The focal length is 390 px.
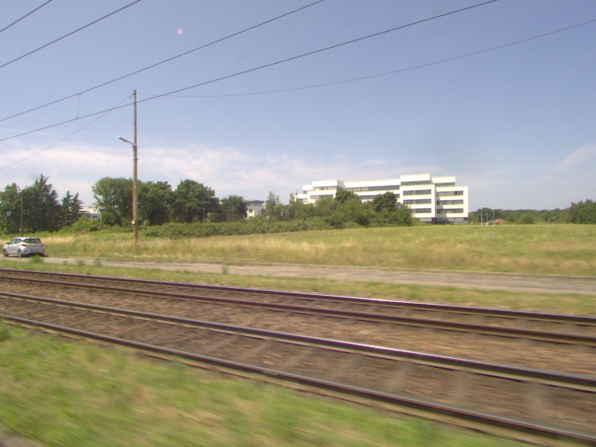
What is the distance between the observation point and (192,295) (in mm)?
9932

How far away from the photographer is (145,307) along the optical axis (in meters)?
8.84

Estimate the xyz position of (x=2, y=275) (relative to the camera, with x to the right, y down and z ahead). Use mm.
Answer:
(-11747, 1971, 14764)

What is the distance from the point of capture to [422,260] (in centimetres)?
1730

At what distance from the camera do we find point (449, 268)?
52.4ft

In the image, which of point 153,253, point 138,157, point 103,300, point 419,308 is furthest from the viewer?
point 138,157

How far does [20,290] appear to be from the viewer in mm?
11335

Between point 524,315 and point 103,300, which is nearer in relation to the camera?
point 524,315

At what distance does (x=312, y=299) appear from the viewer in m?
9.94

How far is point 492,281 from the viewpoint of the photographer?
1329 centimetres

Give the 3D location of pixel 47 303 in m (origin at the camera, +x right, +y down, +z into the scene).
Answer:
(-6.35, 1.94, 9.45)

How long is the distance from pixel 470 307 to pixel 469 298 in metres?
0.32

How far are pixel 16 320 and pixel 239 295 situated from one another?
5.21 m

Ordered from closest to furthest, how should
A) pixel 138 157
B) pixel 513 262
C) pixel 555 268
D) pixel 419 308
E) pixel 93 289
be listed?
pixel 419 308 → pixel 93 289 → pixel 555 268 → pixel 513 262 → pixel 138 157

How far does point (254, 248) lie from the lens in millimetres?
22335

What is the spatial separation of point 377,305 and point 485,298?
2.43m

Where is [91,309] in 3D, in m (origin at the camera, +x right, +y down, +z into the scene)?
(-4.74, 1.89, 8.65)

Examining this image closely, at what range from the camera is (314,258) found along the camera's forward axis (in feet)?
62.5

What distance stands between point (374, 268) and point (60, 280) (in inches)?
481

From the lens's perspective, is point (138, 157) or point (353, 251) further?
point (138, 157)

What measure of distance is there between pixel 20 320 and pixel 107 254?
20506mm

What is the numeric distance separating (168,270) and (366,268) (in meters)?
8.35
